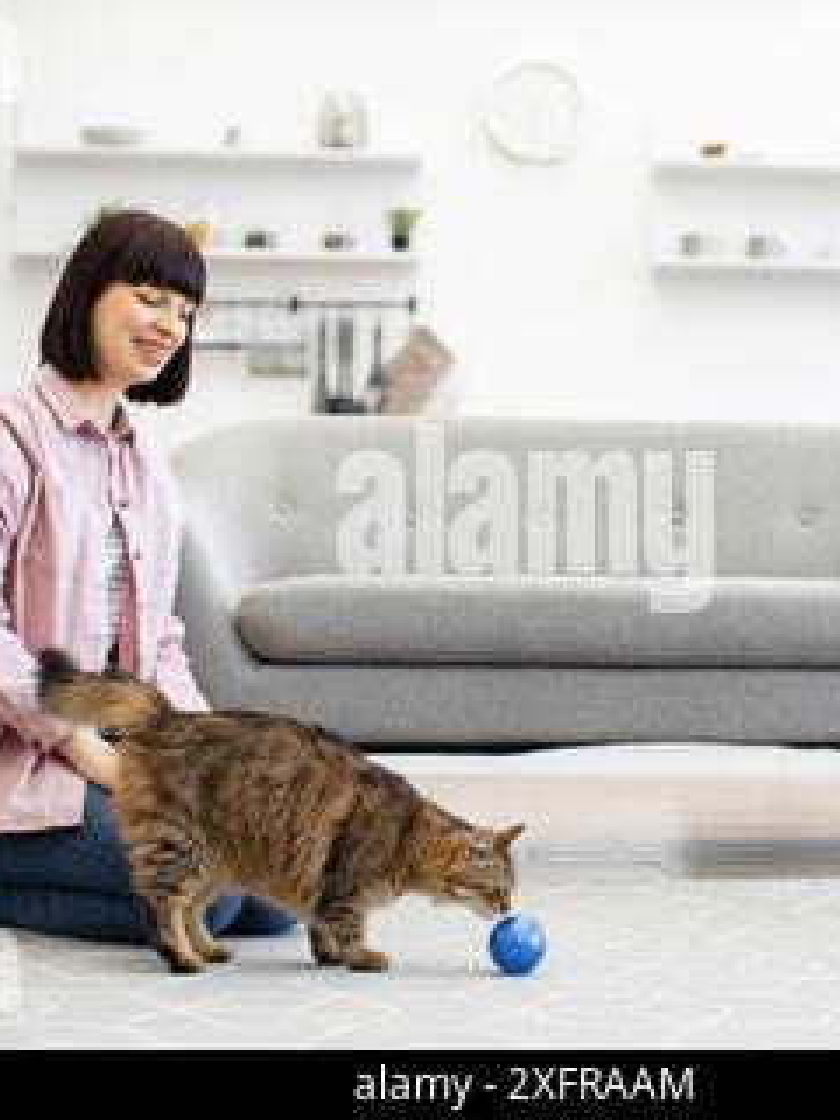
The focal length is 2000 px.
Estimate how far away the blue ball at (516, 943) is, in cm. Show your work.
Edges: (516, 912), (516, 975)
True size ≈ 7.3 cm
Apparent size = 975 − 912 = 63 px
Distance from the camera = focal length × true size / apparent size = 2000 × 7.3 / 63 = 231.7 cm
